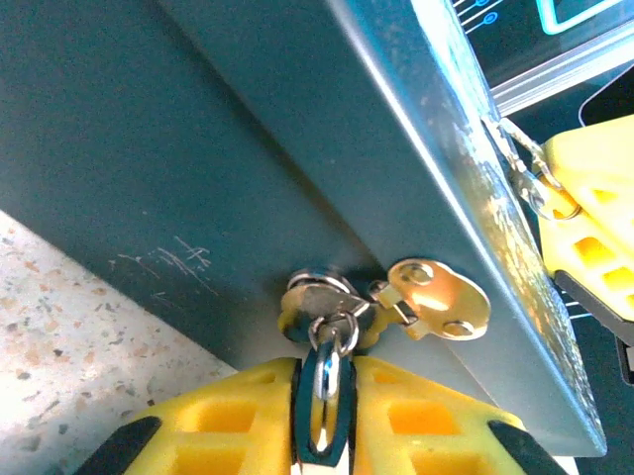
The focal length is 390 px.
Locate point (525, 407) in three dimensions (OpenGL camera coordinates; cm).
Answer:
(5.2, -4.3, -9.5)

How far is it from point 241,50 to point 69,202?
0.046 metres

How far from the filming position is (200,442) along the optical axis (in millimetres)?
57

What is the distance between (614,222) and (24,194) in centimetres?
13.5

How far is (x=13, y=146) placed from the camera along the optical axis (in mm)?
61

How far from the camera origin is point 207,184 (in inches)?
2.39

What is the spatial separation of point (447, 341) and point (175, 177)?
5.8 cm

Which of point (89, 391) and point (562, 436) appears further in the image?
point (562, 436)

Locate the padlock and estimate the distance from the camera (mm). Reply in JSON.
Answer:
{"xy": [324, 401], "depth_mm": 70}

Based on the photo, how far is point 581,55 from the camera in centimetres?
58.6

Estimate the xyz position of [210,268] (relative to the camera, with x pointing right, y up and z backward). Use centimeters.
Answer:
(-2.1, -0.6, -7.5)

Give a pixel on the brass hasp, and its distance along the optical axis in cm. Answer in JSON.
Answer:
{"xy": [436, 297], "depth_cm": 6.4}

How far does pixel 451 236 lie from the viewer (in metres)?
0.056

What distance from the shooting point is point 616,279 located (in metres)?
0.115

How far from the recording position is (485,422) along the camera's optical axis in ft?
0.202

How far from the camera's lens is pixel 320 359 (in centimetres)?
7.1

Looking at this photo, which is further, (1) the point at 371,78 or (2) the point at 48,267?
(2) the point at 48,267

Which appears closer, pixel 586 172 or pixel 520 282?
pixel 520 282
